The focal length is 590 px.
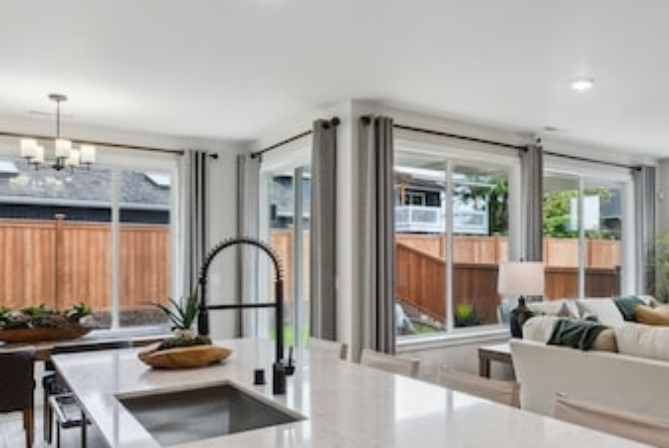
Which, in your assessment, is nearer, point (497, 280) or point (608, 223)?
point (497, 280)

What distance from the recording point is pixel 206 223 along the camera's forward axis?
21.2 ft

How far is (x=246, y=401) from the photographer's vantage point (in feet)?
7.02

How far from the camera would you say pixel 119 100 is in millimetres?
5073

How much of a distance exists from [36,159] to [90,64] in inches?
39.2

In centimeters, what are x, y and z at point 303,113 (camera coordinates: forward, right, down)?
(532, -23, -96)

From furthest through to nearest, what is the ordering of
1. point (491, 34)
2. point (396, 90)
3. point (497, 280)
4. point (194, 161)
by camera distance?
point (194, 161) > point (497, 280) > point (396, 90) > point (491, 34)

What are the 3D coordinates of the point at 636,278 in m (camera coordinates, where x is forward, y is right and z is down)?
(6.72, 3.72, 0.67)

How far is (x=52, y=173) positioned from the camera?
6.28 m

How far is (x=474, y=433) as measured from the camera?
4.83 ft

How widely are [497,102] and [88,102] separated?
130 inches

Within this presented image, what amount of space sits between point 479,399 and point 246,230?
5075 millimetres

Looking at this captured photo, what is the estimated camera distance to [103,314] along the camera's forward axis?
635 centimetres

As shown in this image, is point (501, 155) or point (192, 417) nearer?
point (192, 417)

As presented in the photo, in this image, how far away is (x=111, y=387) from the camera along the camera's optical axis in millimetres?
2205

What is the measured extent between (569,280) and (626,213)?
129cm

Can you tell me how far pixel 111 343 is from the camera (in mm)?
4526

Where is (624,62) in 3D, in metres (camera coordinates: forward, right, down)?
(3.59, 1.89, -1.05)

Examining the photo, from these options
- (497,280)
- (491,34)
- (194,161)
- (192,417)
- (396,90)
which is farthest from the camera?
(194,161)

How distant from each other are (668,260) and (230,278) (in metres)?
5.12

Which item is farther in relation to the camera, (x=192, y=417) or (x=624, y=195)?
(x=624, y=195)

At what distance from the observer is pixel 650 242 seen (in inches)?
263

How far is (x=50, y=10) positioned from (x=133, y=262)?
358 centimetres
